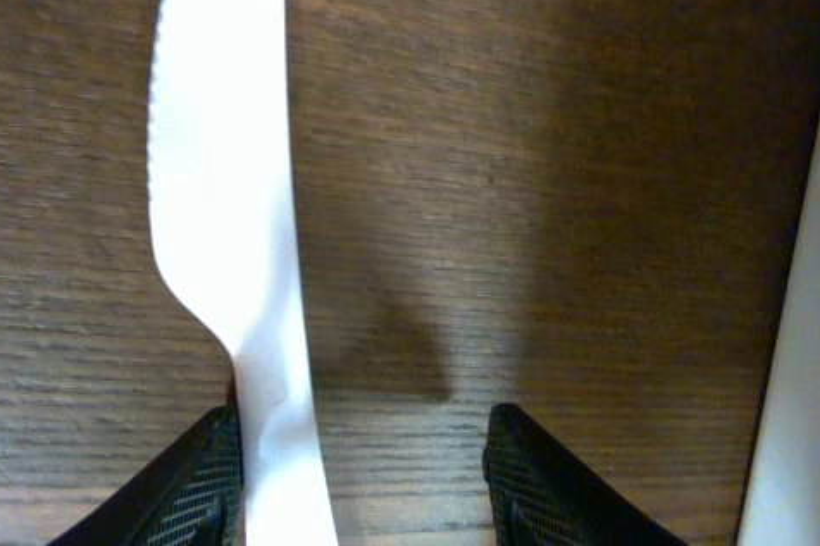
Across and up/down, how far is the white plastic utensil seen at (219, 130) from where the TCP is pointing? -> 2.3 cm to the left / 4.8 cm up.
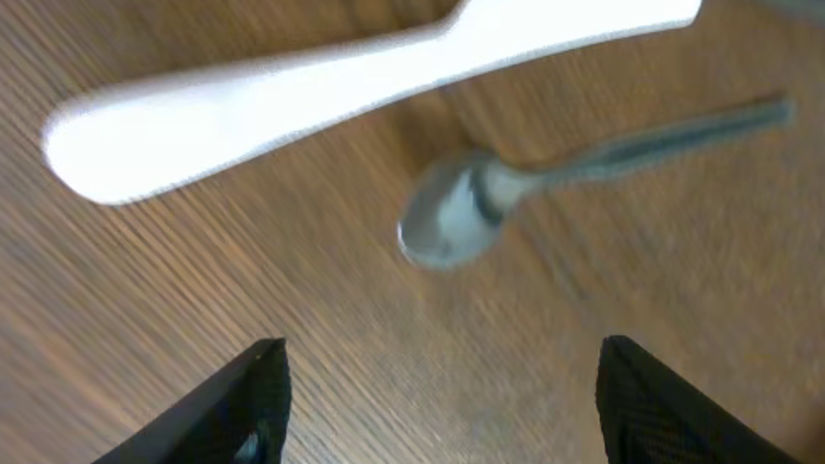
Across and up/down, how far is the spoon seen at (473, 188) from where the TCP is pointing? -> 0.8 cm to the right / 0.1 cm up.
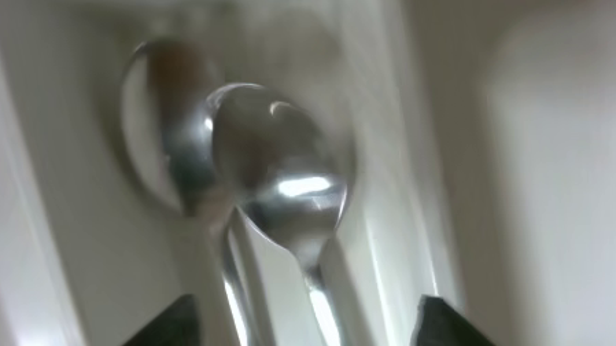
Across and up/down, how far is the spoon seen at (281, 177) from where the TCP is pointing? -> 0.9 cm to the left / 0.2 cm up.
